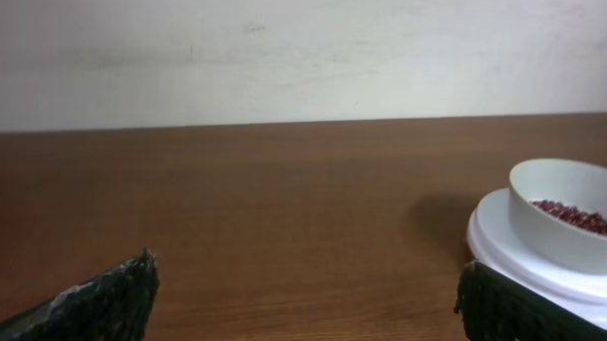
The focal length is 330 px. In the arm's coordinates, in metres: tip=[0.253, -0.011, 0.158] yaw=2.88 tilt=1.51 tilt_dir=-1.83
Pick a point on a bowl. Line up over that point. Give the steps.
Bowl: at (572, 232)
Where the gripper would land: below the image
Offset right in the image: about 0.190 m
Offset up in the image: about 0.116 m
Image right, in the arm's axes = (cos(yaw), sin(yaw)) = (cos(2.88), sin(2.88)) = (-0.966, 0.259)
Image up, in the arm's axes = (-sin(yaw), cos(yaw)) = (-0.259, -0.966)
Move = offset right * image right + offset up * image up = 0.190 * (-0.966, 0.259) + 0.116 * (-0.259, -0.966) = (-0.214, -0.063) m
Target = tip + move = (0.253, -0.011) + (-0.214, -0.063) = (0.039, -0.074) m
Length of the move = sqrt((-0.214)^2 + (-0.063)^2) = 0.223 m
Lined up already (within 0.02 m)? 0.223 >= 0.02, so no
